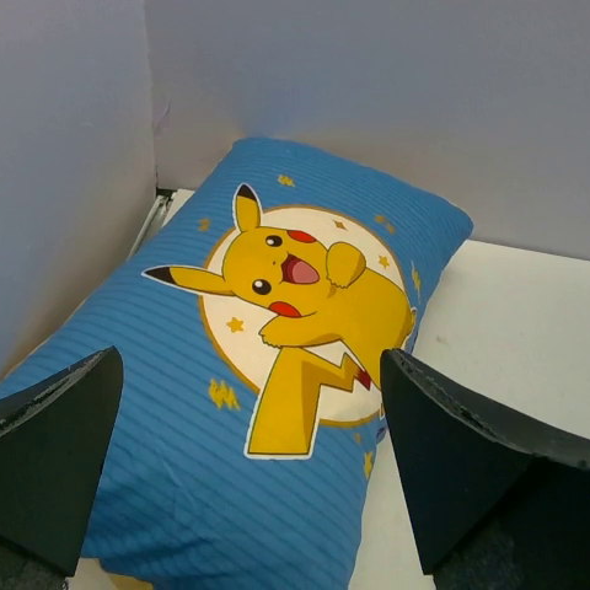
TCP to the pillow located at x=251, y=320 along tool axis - 0.184m
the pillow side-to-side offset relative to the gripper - left 0.014m
